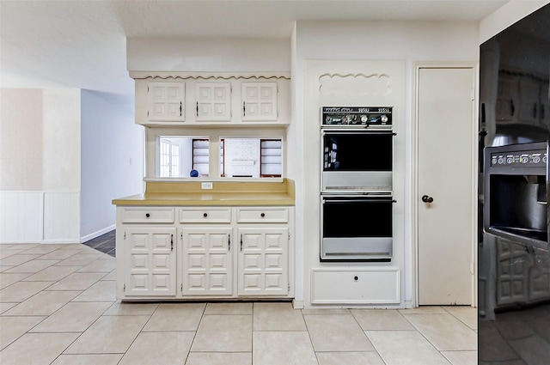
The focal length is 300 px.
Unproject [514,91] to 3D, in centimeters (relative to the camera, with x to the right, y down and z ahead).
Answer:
(79, -30, 99)

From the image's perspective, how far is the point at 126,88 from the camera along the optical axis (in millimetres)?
4430

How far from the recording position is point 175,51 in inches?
111

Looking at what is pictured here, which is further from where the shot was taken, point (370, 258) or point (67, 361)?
point (370, 258)

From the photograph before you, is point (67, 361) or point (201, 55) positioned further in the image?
point (201, 55)

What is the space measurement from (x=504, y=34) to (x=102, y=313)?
2.97m

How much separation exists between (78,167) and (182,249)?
3.09m

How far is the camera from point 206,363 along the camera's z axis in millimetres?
1742

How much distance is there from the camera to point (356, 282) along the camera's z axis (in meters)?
2.43

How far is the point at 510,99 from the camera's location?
998mm

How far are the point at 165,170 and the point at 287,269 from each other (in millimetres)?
1753

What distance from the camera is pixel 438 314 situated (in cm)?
235

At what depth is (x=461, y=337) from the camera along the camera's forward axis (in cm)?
204

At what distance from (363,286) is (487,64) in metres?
1.85

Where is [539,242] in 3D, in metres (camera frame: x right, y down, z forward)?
(0.81, 0.18, 0.91)

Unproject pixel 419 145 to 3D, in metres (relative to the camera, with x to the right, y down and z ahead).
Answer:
(1.19, -0.30, 2.46)

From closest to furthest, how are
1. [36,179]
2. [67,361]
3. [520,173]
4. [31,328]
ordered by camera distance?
[520,173] < [67,361] < [31,328] < [36,179]

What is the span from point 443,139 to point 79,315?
3.22 m

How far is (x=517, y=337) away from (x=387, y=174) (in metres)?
1.49

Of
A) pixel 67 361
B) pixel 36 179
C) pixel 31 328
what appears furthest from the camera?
pixel 36 179

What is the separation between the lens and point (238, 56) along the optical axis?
2842mm

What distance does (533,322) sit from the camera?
943 millimetres

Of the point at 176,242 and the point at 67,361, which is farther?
the point at 176,242
